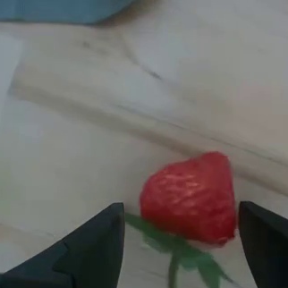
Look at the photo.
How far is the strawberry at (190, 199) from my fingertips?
14 mm
